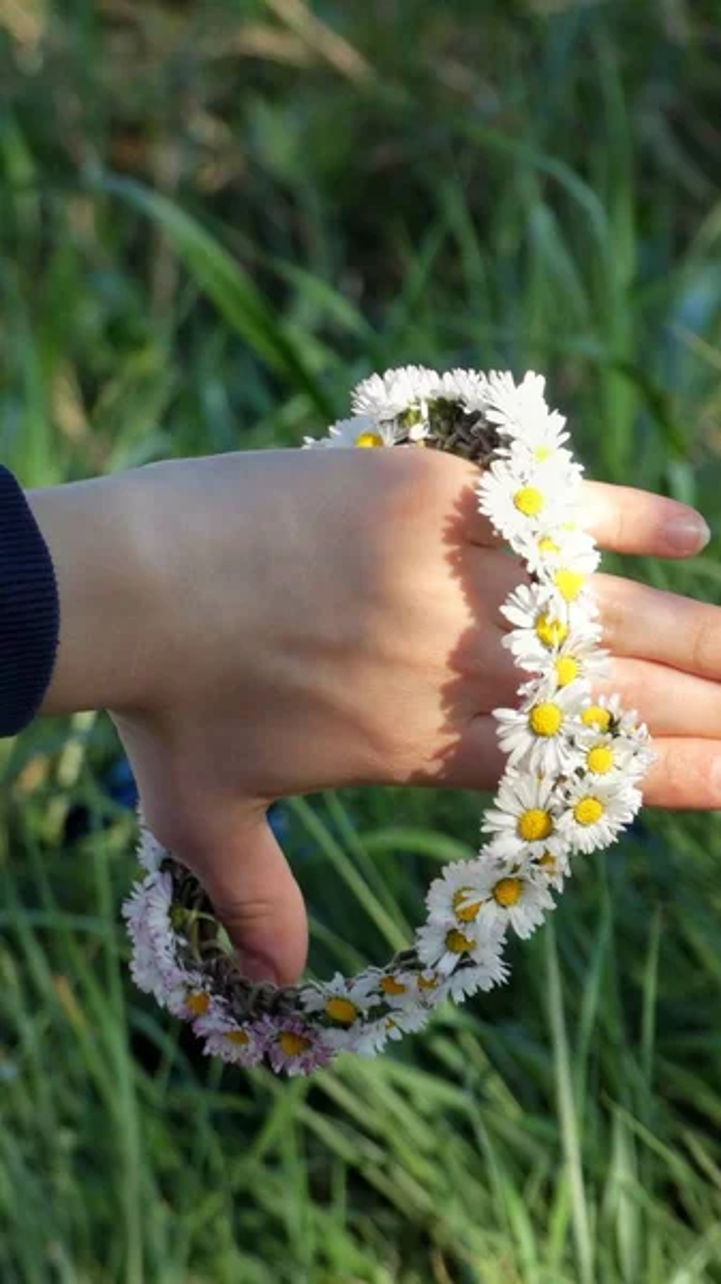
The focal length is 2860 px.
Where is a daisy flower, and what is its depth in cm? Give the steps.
Position in the image: (505, 902)
Edges: (469, 925), (540, 882)
Span in pixels = √((540 - 469)² + (925 - 882)²) = 83 px
Physical span ≈ 2.0 cm
Depth = focal length · physical span / span in pixels = 2860 · 2.0 / 83 = 68.9 cm
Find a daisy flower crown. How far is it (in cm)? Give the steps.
Position in the image: (535, 739)
Edges: (304, 1073), (561, 418)
Span in pixels = √((561 - 304)² + (1073 - 418)²) = 704 px
Physical span ≈ 17.0 cm
Depth = focal length · physical span / span in pixels = 2860 · 17.0 / 704 = 69.1 cm
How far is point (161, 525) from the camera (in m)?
0.67
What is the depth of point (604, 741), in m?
0.68
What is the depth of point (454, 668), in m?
0.70
